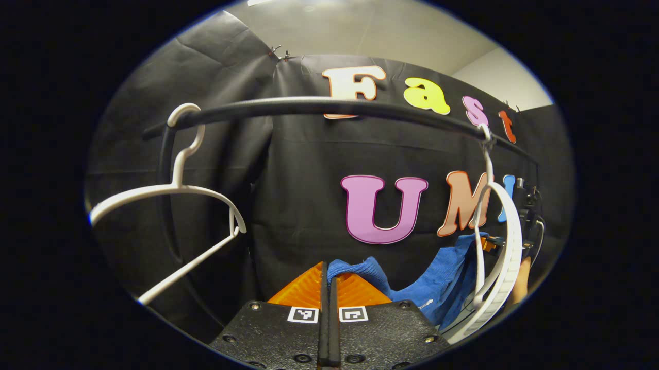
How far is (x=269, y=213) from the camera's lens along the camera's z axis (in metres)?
0.533

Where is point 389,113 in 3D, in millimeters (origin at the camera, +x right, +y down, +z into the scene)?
(49, -68, 119)

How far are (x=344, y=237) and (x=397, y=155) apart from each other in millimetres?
374

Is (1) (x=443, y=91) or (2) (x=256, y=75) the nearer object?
(2) (x=256, y=75)

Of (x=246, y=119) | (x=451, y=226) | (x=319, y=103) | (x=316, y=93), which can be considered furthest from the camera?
(x=316, y=93)

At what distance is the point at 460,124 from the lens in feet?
0.411

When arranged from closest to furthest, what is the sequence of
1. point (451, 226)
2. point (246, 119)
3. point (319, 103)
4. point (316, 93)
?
1. point (319, 103)
2. point (246, 119)
3. point (451, 226)
4. point (316, 93)

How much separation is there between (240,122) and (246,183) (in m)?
0.220

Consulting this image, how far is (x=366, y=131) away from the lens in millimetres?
541

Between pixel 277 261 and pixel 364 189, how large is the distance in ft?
1.427

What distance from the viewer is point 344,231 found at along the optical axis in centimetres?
54.7

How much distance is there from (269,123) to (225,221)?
1.324ft

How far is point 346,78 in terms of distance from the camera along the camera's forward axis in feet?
1.792

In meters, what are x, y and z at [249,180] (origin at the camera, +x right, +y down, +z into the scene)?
(-0.254, -0.016, 0.478)

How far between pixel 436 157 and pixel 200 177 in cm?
72.2

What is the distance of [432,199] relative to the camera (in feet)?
1.697

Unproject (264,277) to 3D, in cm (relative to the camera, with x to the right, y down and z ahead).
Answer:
(-26.0, 41.6, 52.2)

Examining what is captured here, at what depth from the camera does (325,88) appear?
0.570 m

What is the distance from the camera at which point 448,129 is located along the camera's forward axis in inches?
5.16

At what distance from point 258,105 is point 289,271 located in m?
0.624

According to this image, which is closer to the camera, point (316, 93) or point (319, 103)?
point (319, 103)

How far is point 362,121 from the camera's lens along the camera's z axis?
1.779 feet

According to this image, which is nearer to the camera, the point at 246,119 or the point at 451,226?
the point at 246,119
